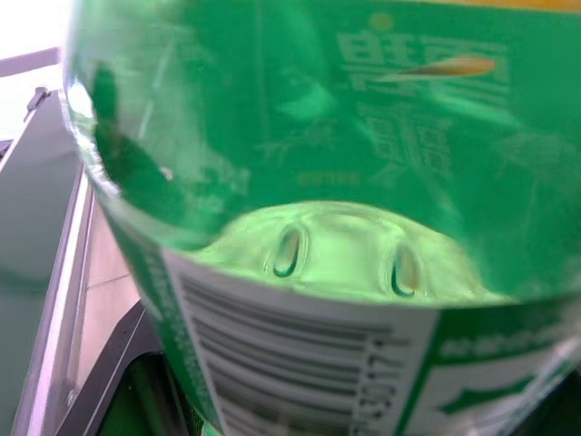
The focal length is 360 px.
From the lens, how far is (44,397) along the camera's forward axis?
0.691ft

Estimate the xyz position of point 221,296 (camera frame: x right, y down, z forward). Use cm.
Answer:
(-0.9, 1.0, 4.6)

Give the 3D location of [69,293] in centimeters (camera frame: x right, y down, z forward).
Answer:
(-18.2, 6.1, 29.0)

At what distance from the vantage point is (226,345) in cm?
6.5

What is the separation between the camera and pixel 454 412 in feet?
0.24

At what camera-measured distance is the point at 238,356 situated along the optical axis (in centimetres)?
6.7

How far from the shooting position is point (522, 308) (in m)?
0.04

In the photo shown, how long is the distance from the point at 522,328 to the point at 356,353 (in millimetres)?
18

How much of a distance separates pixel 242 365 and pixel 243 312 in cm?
3.1

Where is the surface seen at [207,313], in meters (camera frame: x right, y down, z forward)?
(-0.014, 0.016, 0.060)

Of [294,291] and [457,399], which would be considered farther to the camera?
[457,399]

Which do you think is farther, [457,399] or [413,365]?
[457,399]

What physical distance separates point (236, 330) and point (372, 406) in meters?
0.04

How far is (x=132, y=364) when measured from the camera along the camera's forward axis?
63mm

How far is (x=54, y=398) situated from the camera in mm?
221

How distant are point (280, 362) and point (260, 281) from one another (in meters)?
0.02

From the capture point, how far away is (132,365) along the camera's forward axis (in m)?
0.06

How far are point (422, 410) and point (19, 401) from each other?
240mm

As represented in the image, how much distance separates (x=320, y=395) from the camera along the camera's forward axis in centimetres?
7.7

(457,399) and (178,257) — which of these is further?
(457,399)
